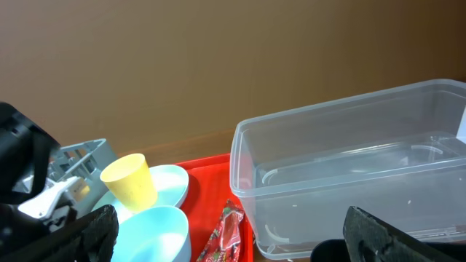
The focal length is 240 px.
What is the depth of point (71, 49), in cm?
58.1
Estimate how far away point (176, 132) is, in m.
0.656
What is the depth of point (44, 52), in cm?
58.9
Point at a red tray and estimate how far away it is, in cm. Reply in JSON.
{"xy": [209, 192], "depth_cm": 41.4}
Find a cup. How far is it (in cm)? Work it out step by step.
Position in the image: (125, 177)
Edge pixels: (112, 192), (151, 176)
Apparent size = √((151 - 112)² + (192 - 176)²) = 42 px
Real size ≈ 6.5 cm
Depth = focal length × real size / apparent size = 240 × 6.5 / 42 = 37.1 cm
